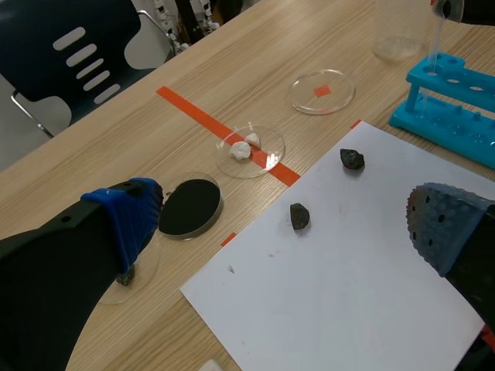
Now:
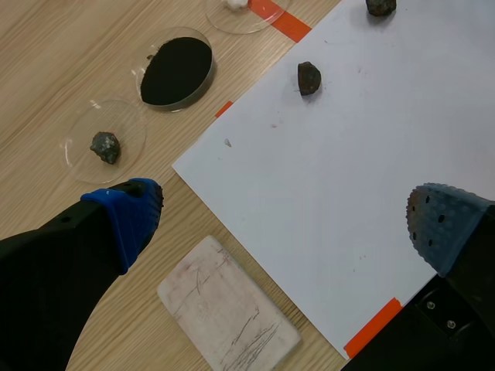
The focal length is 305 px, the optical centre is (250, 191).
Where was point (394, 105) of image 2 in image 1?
[371, 239]
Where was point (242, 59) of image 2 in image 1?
[245, 198]
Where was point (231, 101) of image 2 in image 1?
[235, 233]
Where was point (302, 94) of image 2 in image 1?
[295, 229]
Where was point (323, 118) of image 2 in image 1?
[313, 249]
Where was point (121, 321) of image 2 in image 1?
out of view
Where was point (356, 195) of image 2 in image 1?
[346, 320]
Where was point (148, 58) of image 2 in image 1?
[167, 194]
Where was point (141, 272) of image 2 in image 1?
out of view
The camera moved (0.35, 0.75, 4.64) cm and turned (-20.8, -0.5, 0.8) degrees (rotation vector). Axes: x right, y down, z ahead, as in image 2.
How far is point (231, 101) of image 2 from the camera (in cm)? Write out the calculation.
In image 1: (235, 233)
Lens distortion: small
With the camera's turn undone = (235, 233) rotated by (20.8, 0.5, -0.8) degrees = (237, 121)
Parallax in y = 121 - 101 = 20 px
Pixels from centre = 121 - 191 = -70 px
Depth = (focal length * move down - pixels from centre * move ahead) / parallax = (305 * 0.75 - (-70) * 4.64) / 20 = (228.75 - (-324.8)) / 20 = 553.55 / 20 = 27.7 cm
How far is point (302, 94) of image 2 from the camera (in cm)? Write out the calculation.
In image 1: (295, 229)
Lens distortion: small
With the camera's turn undone = (295, 229) rotated by (20.8, 0.5, -0.8) degrees = (299, 116)
Parallax in y = 116 - 94 = 22 px
Pixels from centre = 116 - 191 = -75 px
Depth = (focal length * move down - pixels from centre * move ahead) / parallax = (305 * 0.75 - (-75) * 4.64) / 22 = (228.75 - (-348)) / 22 = 576.75 / 22 = 26.2 cm
